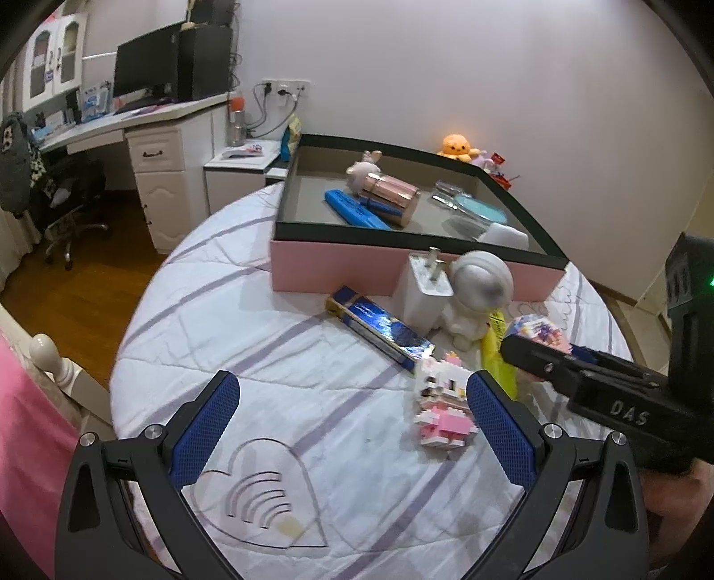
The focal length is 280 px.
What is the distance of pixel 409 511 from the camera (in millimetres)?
106

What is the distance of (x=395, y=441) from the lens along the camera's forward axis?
135mm

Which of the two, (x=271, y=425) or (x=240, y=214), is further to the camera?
(x=240, y=214)

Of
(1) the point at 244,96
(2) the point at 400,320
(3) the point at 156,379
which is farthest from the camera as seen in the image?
(1) the point at 244,96

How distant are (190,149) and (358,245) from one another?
1066 millimetres

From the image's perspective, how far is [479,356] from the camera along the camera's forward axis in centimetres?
18.8

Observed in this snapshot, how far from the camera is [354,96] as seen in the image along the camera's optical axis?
1069 millimetres

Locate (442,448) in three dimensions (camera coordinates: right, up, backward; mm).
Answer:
(53, -89, -134)

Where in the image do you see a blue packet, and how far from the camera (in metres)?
(379, 328), 0.176 metres

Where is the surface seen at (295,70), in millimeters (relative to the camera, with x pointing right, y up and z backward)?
(-261, 1064, -978)

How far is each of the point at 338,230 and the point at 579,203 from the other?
192.3cm

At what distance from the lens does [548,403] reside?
163 millimetres

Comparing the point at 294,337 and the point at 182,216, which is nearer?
the point at 294,337

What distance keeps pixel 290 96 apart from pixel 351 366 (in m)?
1.38

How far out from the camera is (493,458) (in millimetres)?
131

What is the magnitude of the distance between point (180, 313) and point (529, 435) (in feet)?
0.67

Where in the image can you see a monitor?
(147, 67)

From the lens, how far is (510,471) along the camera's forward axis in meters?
0.06

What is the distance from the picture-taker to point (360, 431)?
137mm
